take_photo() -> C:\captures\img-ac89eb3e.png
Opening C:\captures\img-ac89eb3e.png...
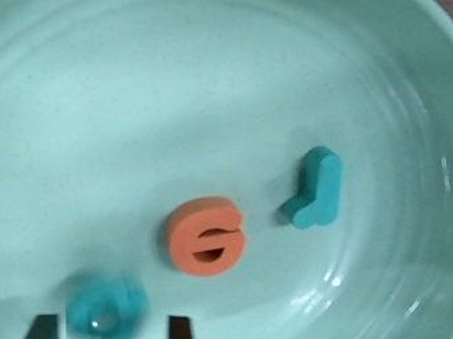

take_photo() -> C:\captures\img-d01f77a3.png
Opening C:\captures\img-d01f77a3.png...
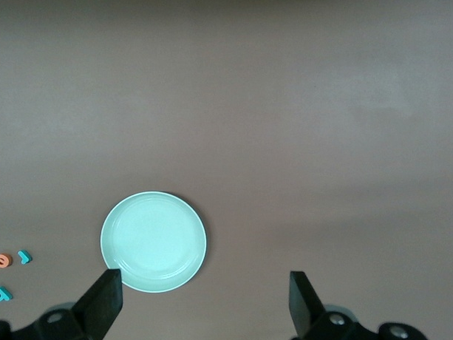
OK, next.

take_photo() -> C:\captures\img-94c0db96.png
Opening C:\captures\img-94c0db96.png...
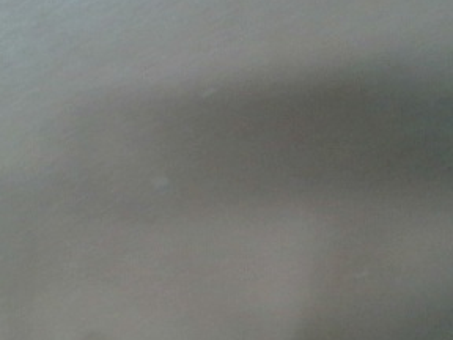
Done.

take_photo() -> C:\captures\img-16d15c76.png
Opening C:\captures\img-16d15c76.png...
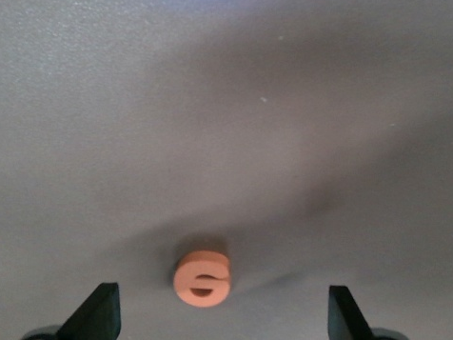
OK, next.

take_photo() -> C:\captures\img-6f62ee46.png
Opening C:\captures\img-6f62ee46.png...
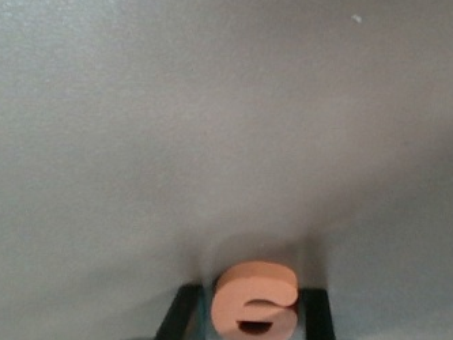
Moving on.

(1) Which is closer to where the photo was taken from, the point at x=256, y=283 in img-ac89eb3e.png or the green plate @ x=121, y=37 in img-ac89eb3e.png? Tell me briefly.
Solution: It's the green plate @ x=121, y=37 in img-ac89eb3e.png.
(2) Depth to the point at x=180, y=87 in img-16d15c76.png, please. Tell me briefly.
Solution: Close to 145 mm.
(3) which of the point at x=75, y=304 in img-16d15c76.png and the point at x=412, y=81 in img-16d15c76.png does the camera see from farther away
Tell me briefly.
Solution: The more distant is the point at x=75, y=304 in img-16d15c76.png.
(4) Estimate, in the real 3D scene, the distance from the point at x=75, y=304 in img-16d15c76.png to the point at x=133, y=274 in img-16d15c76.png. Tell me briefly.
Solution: About 35 mm apart.
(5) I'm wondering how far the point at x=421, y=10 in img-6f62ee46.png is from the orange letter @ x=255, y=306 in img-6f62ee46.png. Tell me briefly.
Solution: I'd say 91 mm.
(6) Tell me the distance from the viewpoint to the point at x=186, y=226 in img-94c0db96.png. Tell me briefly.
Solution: It's roughly 146 mm from the lens.
